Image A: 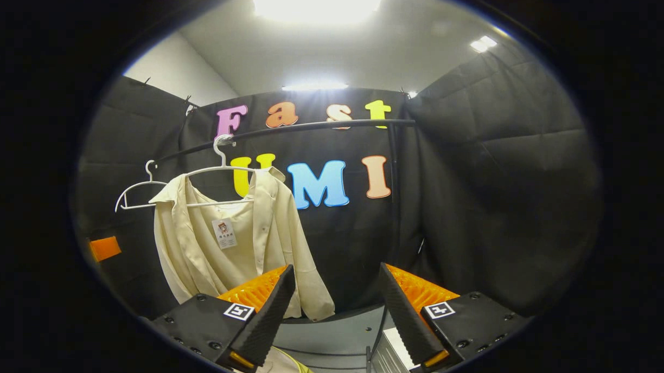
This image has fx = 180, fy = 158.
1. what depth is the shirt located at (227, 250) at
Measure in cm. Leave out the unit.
37
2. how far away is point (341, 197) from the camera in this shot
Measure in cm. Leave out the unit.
102
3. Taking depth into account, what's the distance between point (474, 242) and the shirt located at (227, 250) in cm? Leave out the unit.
91
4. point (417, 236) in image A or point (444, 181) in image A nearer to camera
point (444, 181) in image A
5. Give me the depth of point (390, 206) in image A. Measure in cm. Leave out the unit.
106
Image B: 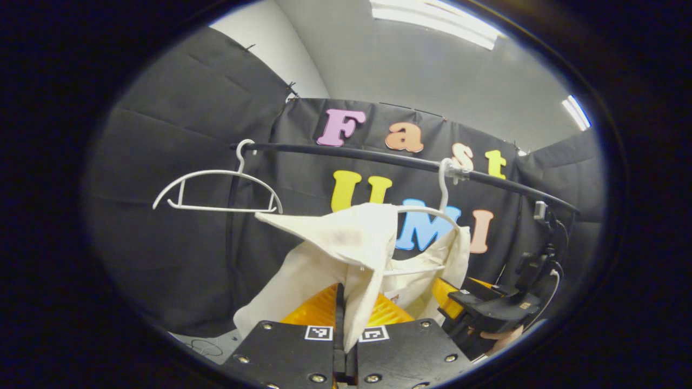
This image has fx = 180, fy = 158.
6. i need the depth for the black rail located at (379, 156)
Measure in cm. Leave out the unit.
29
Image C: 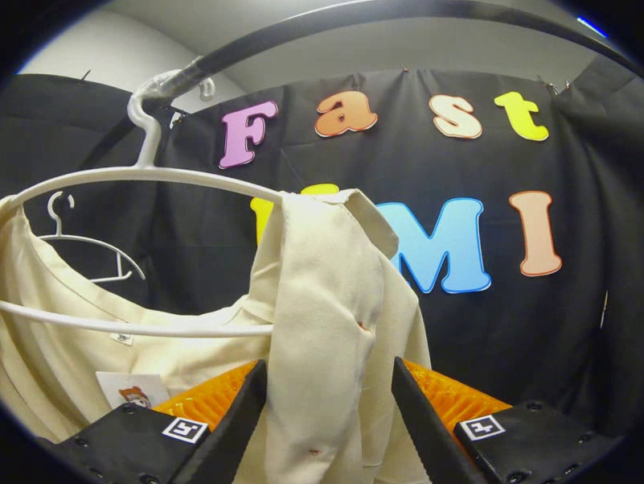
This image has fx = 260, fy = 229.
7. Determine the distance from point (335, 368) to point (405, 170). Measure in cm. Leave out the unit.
73
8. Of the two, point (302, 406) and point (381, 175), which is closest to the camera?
point (302, 406)
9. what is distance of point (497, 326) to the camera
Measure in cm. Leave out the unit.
59
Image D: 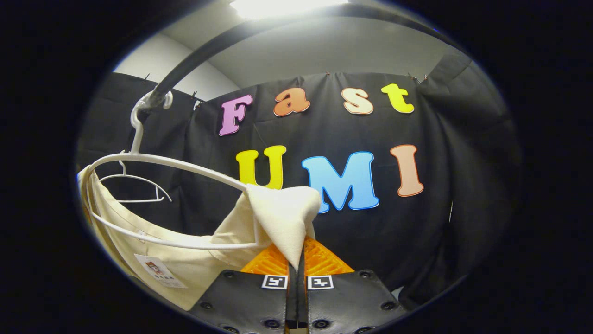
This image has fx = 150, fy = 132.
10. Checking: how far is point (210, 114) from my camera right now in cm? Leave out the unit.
91
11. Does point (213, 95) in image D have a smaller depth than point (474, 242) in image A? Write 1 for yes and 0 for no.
0
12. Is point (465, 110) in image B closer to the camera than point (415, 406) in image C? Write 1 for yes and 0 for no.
0
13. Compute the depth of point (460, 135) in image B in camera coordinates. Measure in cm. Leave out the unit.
99
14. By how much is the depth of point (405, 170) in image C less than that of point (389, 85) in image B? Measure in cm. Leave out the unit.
115
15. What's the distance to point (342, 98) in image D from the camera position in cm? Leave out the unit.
73
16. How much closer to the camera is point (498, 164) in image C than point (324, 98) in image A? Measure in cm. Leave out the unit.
45
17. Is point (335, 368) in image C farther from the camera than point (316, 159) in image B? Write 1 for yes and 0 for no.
0
